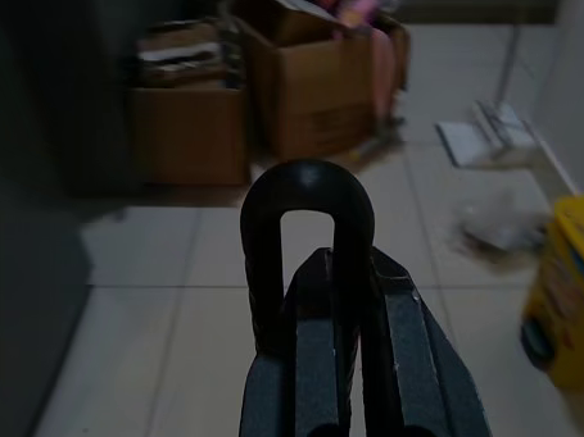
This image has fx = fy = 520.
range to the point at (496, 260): 45 inches.
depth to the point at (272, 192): 3 inches.
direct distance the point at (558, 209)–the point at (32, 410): 37 inches.
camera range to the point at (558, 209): 34 inches.
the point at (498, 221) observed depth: 44 inches.
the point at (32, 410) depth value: 34 inches.
